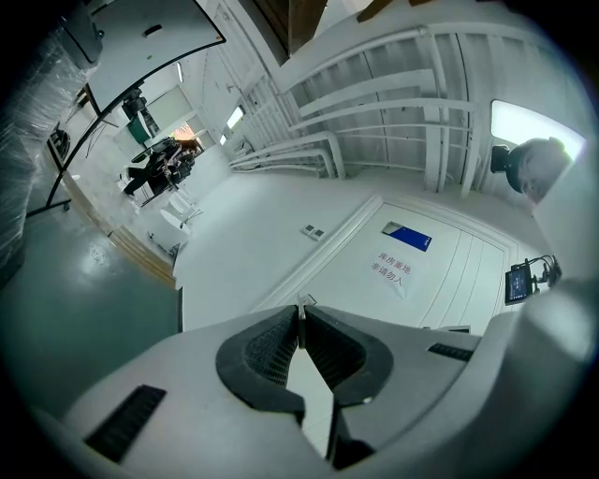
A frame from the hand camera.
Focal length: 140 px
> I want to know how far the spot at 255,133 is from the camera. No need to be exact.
2560 mm.
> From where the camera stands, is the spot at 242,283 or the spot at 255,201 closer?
The spot at 242,283.
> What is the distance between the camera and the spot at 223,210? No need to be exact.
2503 mm.
